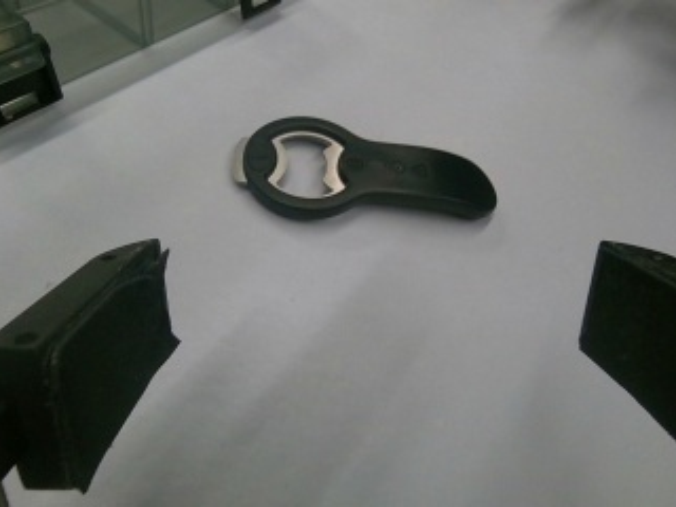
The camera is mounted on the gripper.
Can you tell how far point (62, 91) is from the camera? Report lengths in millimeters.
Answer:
approx. 158 mm
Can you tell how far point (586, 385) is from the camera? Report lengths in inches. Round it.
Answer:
approx. 6 in
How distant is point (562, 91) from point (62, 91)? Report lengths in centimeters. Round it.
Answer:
approx. 24 cm
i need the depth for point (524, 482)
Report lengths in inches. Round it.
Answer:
approx. 5 in
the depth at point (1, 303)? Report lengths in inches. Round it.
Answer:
approx. 5 in
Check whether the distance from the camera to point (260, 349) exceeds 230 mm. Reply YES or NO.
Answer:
NO
